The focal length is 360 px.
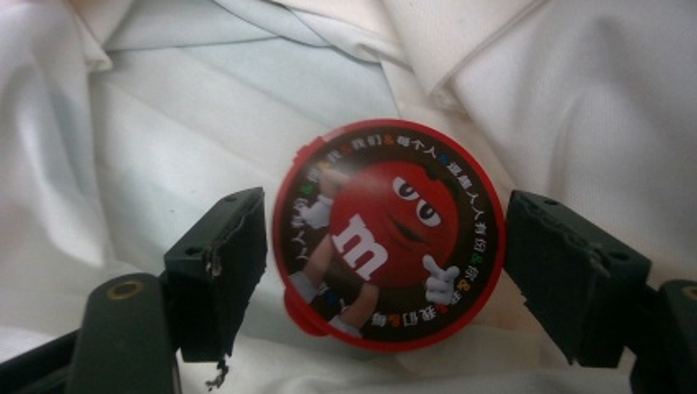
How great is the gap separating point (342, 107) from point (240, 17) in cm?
7.5

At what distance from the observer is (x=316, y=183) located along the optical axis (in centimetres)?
8.6

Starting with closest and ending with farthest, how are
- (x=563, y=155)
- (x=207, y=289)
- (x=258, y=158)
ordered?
(x=207, y=289) → (x=563, y=155) → (x=258, y=158)

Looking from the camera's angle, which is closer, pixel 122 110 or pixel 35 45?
pixel 35 45

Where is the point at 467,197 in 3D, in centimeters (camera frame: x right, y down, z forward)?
(2.9, 0.0, 8.7)

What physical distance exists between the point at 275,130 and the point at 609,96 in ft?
0.456

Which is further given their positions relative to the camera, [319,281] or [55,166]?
[55,166]

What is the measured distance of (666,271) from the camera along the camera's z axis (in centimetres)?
9.0

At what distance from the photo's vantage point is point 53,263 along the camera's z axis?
136 mm

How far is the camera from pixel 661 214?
95 mm

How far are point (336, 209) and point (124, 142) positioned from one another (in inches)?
5.87

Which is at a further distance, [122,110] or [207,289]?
[122,110]

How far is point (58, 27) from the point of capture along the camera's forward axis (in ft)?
0.484

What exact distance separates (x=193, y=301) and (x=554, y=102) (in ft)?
0.396

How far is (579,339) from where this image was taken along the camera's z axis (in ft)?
0.230

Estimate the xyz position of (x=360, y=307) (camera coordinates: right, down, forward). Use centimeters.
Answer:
(0.3, 2.6, 8.4)

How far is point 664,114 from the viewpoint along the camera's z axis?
97 millimetres

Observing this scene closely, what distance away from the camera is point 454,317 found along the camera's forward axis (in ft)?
0.267

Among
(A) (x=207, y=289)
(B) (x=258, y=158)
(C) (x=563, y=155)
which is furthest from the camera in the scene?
(B) (x=258, y=158)

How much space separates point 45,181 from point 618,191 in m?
0.197

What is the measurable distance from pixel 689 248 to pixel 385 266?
76 mm

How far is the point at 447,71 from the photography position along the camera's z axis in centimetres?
13.3

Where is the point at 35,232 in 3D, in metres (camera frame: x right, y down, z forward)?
(-0.120, 0.014, 0.136)
